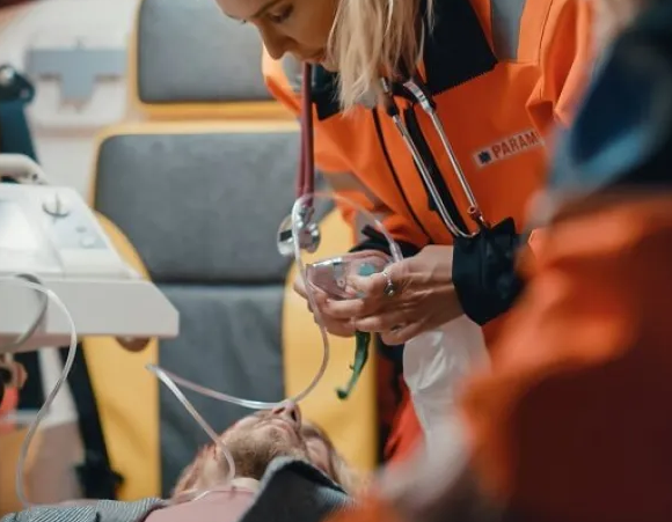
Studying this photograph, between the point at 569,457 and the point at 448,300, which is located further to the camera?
the point at 448,300

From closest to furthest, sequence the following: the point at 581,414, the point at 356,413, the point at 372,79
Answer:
the point at 581,414 < the point at 372,79 < the point at 356,413

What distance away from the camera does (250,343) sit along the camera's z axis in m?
2.22

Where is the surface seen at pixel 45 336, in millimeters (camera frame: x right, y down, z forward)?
(-446, 116, 1618)

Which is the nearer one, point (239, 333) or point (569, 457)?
point (569, 457)

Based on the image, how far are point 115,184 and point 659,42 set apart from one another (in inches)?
72.3

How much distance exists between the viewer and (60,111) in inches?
93.3

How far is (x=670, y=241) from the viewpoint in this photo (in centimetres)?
51

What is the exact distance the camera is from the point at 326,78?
1.58 meters

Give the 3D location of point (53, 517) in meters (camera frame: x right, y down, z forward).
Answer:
(-0.35, 0.32, 1.31)

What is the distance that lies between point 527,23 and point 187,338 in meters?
1.16

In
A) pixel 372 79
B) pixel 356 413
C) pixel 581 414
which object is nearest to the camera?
pixel 581 414

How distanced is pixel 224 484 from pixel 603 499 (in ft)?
3.38

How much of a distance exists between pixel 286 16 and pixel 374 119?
243mm

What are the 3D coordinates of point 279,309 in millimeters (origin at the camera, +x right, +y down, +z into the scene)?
(-118, 101, 2222)

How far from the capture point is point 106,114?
2.39 m

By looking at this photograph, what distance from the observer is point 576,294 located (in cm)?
53

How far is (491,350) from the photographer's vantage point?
61.7 inches

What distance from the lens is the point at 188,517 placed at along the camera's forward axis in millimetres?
1221

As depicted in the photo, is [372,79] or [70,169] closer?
[372,79]

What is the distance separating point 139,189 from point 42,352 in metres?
0.40

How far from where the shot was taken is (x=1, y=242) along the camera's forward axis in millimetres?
1687

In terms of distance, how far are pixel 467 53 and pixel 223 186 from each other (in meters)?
0.94
